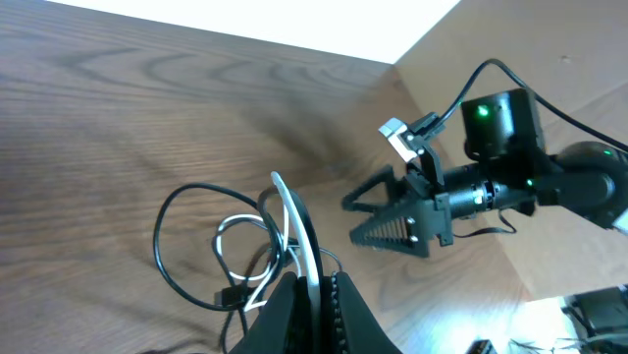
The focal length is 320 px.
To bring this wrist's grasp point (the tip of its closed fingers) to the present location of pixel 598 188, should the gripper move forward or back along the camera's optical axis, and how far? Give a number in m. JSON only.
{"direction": "forward", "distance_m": 0.180}

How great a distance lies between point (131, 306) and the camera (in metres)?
0.316

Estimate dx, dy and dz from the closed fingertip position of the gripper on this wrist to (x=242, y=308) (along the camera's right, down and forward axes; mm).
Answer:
(-86, 120, 279)

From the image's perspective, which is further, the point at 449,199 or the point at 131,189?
the point at 131,189

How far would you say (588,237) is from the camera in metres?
0.781

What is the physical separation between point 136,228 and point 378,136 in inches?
22.53

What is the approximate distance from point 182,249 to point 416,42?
0.924m

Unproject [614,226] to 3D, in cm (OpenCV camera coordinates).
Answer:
(26.8, 4.4, 28.3)

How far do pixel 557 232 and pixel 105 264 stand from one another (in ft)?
3.219

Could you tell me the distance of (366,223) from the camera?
12.69 inches

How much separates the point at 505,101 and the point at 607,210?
0.430ft

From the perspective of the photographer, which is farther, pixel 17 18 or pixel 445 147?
pixel 445 147

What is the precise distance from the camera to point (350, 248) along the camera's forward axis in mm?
542

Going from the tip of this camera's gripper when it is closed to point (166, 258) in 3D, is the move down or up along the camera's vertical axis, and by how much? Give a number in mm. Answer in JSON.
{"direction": "down", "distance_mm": 57}

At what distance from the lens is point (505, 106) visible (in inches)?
12.41

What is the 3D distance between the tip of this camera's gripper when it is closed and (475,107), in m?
0.303

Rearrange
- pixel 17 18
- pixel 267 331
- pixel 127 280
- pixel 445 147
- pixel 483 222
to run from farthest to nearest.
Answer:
pixel 445 147 > pixel 483 222 > pixel 17 18 > pixel 127 280 > pixel 267 331

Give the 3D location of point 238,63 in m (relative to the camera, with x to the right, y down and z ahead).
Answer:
(-0.143, -0.210, 0.586)

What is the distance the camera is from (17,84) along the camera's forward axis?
0.345 m

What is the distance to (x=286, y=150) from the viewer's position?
55.6 cm

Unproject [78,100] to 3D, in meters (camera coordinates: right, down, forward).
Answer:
(-0.285, -0.091, 0.377)

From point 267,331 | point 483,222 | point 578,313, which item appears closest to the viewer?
point 267,331

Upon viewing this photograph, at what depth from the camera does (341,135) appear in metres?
0.681

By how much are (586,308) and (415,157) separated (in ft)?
14.081

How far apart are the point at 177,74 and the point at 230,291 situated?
331mm

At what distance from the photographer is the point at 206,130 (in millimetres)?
472

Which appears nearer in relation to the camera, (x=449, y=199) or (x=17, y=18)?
(x=449, y=199)
